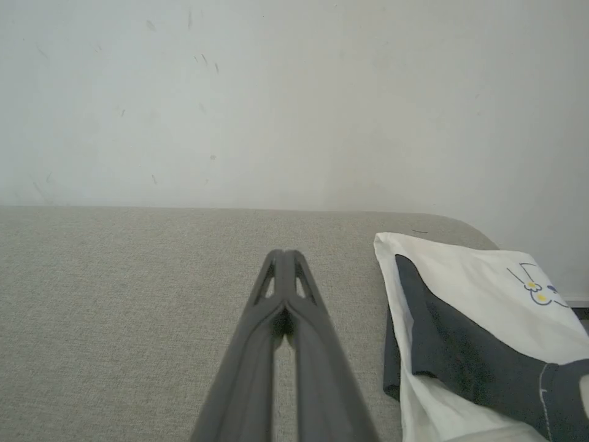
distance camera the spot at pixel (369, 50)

I'd say 0.458 meters.

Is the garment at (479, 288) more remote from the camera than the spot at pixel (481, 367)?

yes

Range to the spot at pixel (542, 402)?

That's 0.176 meters.

